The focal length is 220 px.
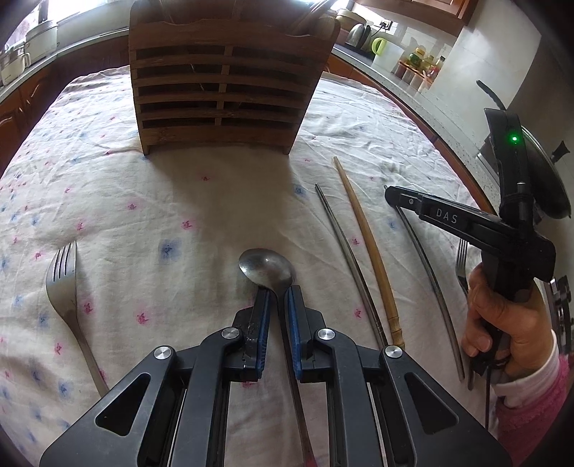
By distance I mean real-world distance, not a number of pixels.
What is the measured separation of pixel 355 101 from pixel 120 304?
48.0 centimetres

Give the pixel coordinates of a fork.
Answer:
(64, 284)

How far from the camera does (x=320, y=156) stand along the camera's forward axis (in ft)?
0.713

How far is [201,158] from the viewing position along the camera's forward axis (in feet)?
0.564

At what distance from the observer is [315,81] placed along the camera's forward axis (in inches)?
5.63

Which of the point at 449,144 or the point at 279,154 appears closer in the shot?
the point at 279,154

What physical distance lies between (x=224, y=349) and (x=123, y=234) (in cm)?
10.4

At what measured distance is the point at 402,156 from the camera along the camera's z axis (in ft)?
0.942

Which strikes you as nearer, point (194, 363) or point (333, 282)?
point (194, 363)

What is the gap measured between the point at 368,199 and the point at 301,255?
102mm

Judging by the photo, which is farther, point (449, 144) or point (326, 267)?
point (449, 144)

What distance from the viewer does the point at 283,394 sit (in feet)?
0.320

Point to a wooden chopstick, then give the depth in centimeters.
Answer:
(372, 246), 16.6 centimeters

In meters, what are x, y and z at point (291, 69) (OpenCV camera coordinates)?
(0.011, -0.124, 0.131)

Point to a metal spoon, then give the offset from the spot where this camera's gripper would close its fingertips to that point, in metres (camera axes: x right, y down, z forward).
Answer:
(267,268), offset (-0.005, -0.016, -0.002)

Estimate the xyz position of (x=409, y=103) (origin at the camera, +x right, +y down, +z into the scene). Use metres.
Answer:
(0.372, -0.369, 0.452)

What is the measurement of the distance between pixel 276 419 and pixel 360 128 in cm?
35.5

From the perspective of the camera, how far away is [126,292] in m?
0.104

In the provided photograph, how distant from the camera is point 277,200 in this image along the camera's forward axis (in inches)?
6.61

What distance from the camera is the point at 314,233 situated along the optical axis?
0.160m

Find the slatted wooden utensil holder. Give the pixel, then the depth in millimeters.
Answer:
(230, 83), 133 millimeters
